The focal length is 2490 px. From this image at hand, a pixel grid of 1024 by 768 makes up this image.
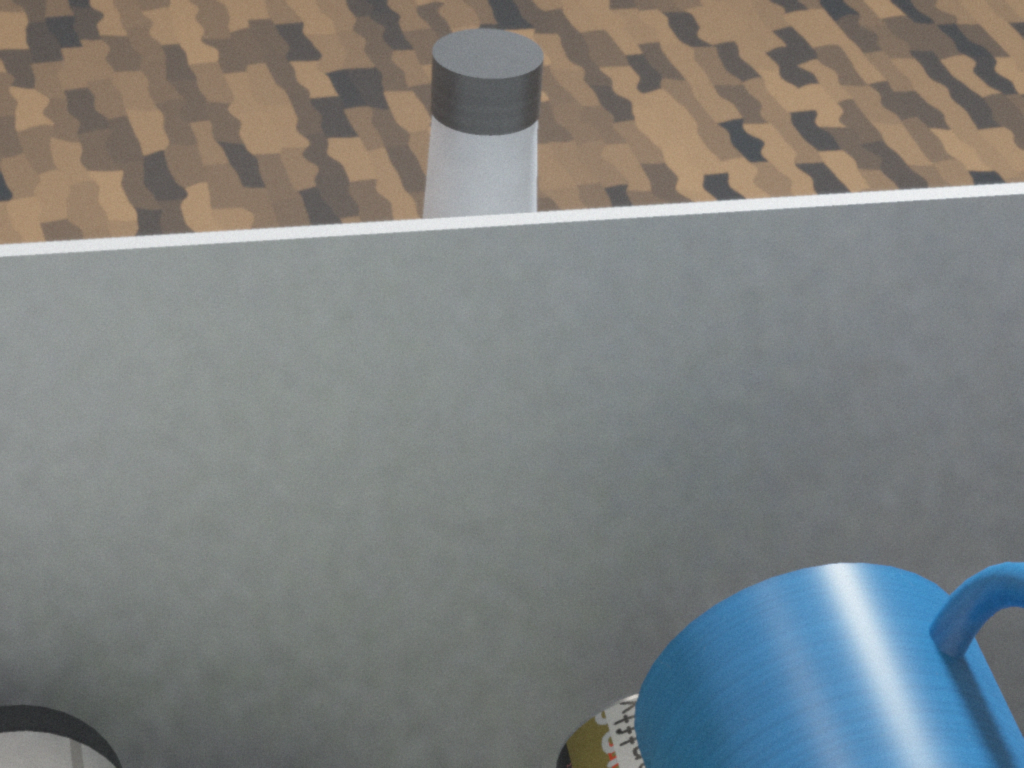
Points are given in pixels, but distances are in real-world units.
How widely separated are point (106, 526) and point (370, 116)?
5.924 feet

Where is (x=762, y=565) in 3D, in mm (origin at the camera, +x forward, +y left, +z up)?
(695, -70, -51)

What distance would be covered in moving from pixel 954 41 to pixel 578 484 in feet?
6.726

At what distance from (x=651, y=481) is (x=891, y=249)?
0.295ft

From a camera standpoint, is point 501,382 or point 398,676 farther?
point 398,676

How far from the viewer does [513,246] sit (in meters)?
0.619

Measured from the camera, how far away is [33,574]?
0.645 m

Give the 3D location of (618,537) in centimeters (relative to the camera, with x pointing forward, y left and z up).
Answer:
(67.9, -2.9, -4.2)

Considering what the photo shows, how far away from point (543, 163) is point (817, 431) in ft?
5.592

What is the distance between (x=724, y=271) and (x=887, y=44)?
2033 mm

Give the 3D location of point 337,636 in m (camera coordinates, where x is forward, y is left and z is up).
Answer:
(0.678, 0.047, -0.069)

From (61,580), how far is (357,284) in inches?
4.49

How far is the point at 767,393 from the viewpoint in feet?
2.171

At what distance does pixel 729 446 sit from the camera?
66.9 cm

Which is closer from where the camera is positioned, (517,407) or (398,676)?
(517,407)

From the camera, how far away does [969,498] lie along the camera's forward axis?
2.287ft

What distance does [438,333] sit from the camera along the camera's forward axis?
0.629 m

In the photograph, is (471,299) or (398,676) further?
(398,676)

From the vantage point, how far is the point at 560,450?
65.8 cm

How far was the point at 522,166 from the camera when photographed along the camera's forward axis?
2.220 ft

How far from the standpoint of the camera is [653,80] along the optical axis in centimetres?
251.7
